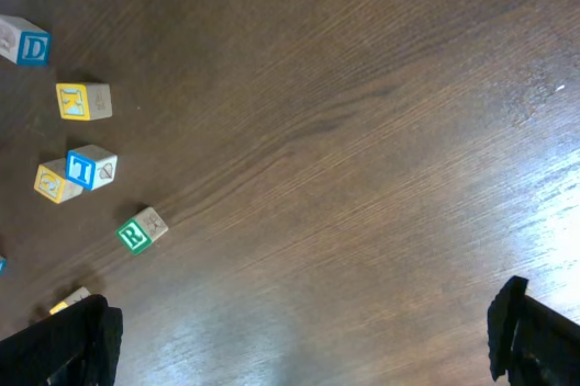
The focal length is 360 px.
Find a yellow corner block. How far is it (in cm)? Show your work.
Position in the image: (71, 91)
Opposite edges: (70, 84), (75, 120)
Apparent span = √((75 − 70)² + (120 − 84)²) = 36 px
True span ≈ 3.1 cm
Distance from the camera = focal length × true span / apparent span = 360 × 3.1 / 36 = 31.0 cm
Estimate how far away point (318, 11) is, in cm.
27.0
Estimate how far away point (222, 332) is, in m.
0.393
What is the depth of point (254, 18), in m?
0.282
